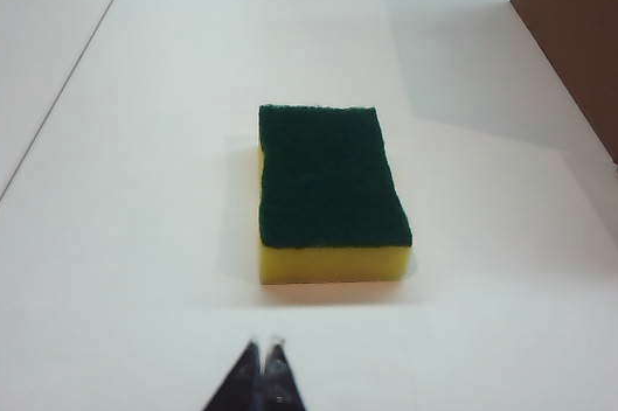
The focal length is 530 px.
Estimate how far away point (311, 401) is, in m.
0.210
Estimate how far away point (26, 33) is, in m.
0.404
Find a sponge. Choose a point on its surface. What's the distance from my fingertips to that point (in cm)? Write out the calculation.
Where the fingertips would meet: at (263, 365), depth ≈ 9.5 cm
Sponge: at (332, 218), depth ≈ 24.5 cm
Forward = object depth − fingertip depth = 24.5 − 9.5 = 15.0 cm
Right of the fingertips ≈ 1.7 cm
Down from the fingertips ≈ -0.7 cm
Total distance = √(forward² + right² + down²) = √(15.0² + 1.7² + (-0.7)²) = 15.1 cm
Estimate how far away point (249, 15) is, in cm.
45.1
